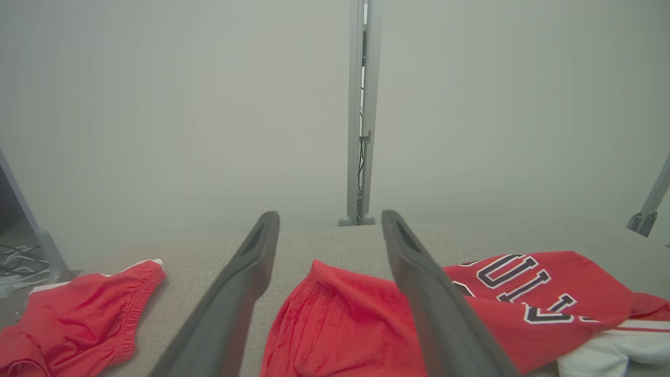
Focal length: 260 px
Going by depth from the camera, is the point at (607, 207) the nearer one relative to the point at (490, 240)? No
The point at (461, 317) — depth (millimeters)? 62 millimeters
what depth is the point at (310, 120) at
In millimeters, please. 661 millimeters
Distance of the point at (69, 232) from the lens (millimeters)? 737 millimeters
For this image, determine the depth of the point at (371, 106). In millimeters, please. 666 millimeters
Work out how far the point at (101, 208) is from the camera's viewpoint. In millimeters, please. 714 millimeters
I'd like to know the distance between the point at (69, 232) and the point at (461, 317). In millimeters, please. 1076 millimeters
